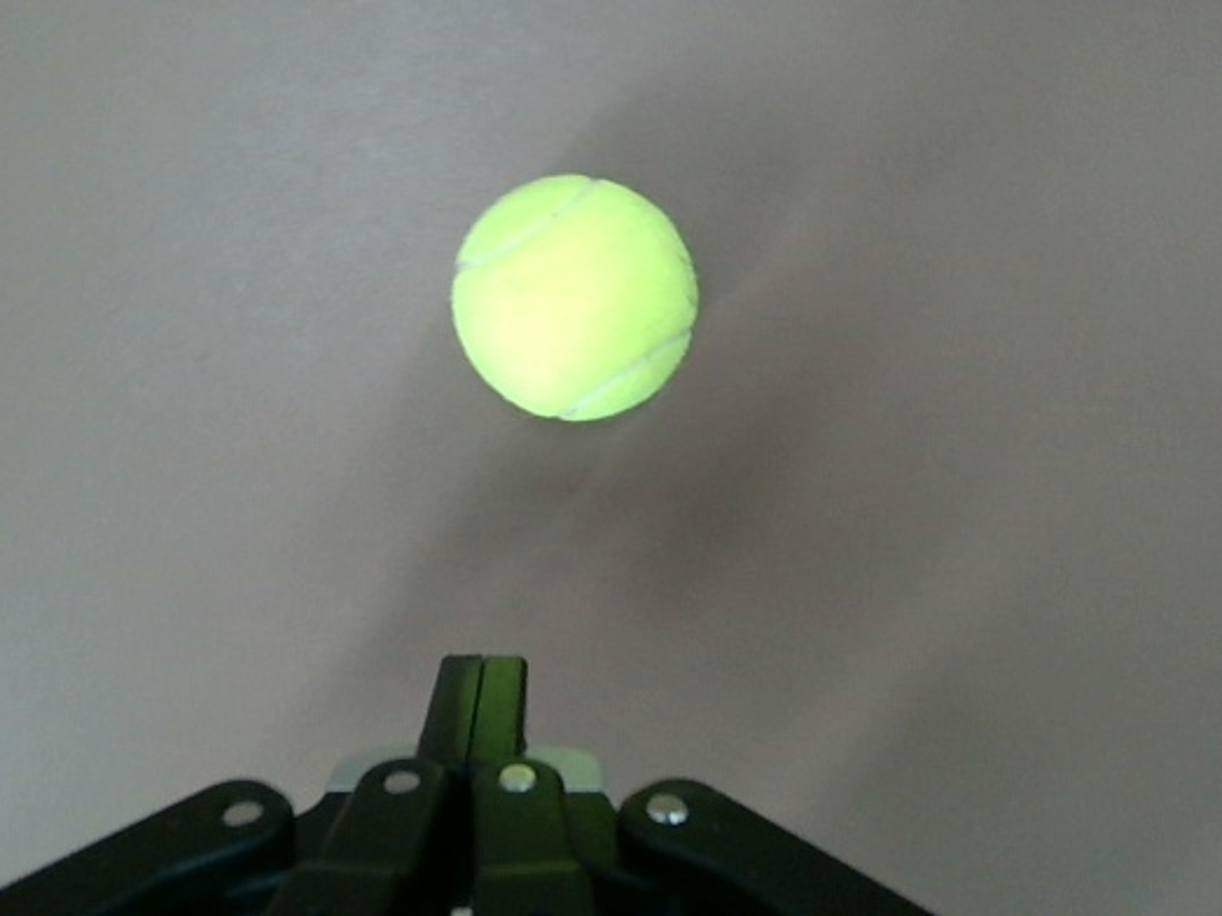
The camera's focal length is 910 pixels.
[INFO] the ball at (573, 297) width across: 6 centimetres
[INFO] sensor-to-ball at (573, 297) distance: 22 centimetres
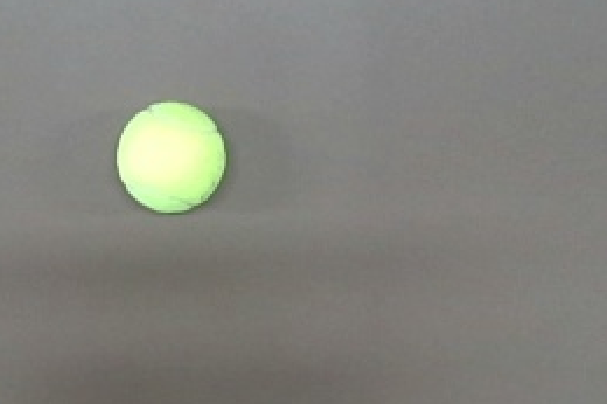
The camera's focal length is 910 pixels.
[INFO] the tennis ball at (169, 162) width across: 7 centimetres
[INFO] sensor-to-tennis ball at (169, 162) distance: 53 centimetres
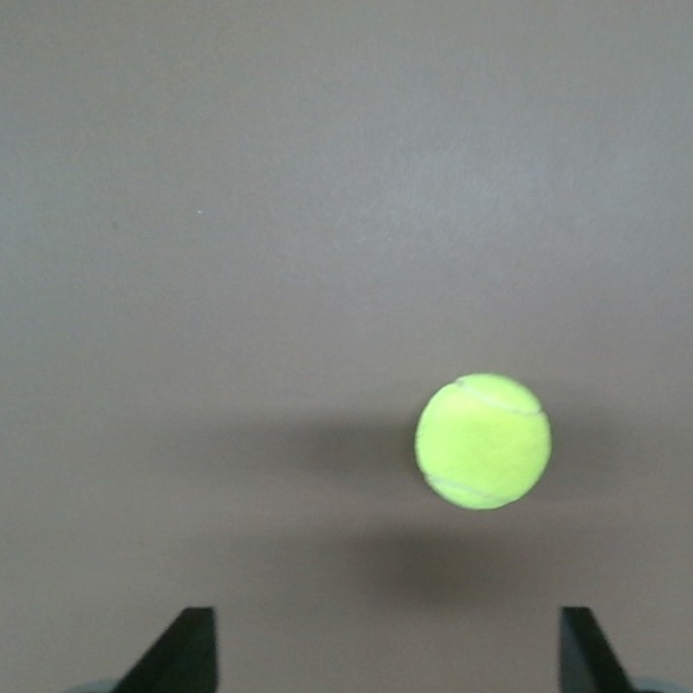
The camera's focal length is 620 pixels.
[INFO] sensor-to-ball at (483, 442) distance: 28 centimetres
